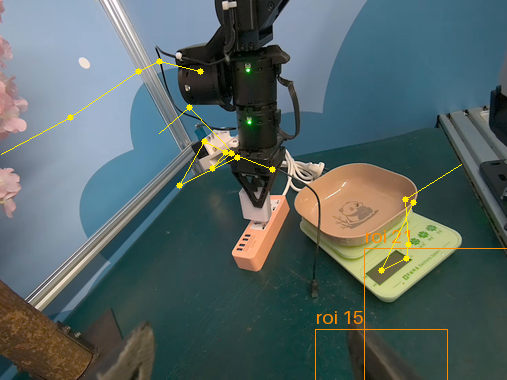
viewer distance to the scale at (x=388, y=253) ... 29.7 centimeters
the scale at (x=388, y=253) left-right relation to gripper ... right
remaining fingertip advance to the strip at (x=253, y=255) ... 21.9 centimeters
